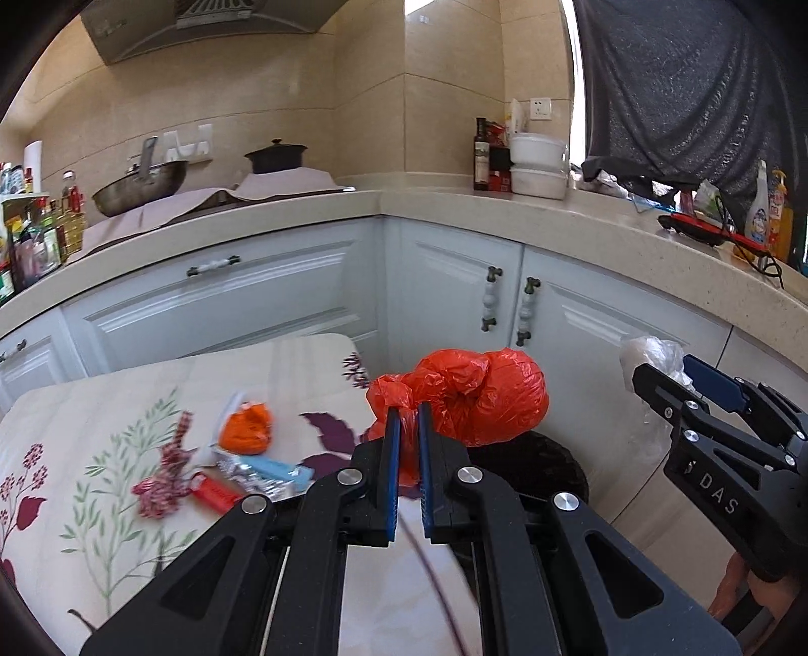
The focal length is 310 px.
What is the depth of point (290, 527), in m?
0.06
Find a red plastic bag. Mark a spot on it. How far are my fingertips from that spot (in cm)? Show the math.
Where the fingertips would meet: at (407, 419), depth ≈ 13.1 cm
Red plastic bag: at (492, 397), depth ≈ 12.4 cm
Forward = object depth - fingertip depth = 12.4 - 13.1 = -0.7 cm
Right of the fingertips ≈ 3.5 cm
Down from the fingertips ≈ -1.0 cm
Straight-line distance = √(forward² + right² + down²) = √((-0.7)² + 3.5² + (-1.0)²) = 3.7 cm
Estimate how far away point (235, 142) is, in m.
0.83
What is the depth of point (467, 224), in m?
0.50
